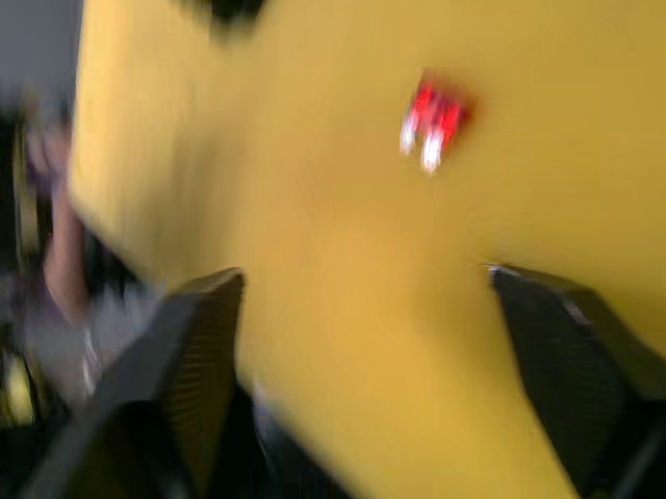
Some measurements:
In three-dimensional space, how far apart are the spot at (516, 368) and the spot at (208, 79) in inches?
Approx. 8.3 in.
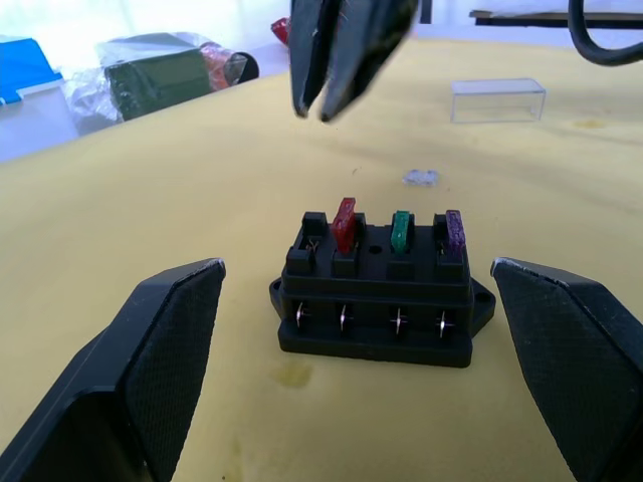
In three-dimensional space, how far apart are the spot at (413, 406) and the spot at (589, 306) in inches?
Approx. 2.7 in.
